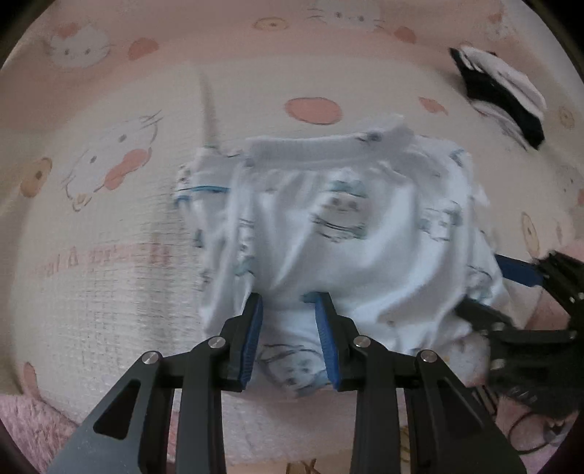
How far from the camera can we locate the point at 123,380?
1.96 inches

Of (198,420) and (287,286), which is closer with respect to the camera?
(198,420)

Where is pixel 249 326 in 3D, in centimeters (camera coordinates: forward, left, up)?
(8.7, 1.7, -3.4)

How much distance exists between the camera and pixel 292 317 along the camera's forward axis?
118mm

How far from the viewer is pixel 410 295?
0.110 meters

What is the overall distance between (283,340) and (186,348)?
0.070 m

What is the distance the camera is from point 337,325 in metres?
0.090

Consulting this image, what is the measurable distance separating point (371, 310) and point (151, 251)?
0.155 meters

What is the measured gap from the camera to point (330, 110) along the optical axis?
21.0 cm

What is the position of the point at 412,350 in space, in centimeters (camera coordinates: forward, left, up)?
(10.2, -6.8, -5.9)

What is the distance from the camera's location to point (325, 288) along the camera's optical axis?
0.120 metres

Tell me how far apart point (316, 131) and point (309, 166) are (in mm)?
81

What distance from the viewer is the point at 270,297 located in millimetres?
118

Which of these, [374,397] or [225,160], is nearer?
[374,397]

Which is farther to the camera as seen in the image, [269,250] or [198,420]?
[269,250]

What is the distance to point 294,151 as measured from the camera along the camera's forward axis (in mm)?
139

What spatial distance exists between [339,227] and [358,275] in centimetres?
2.9
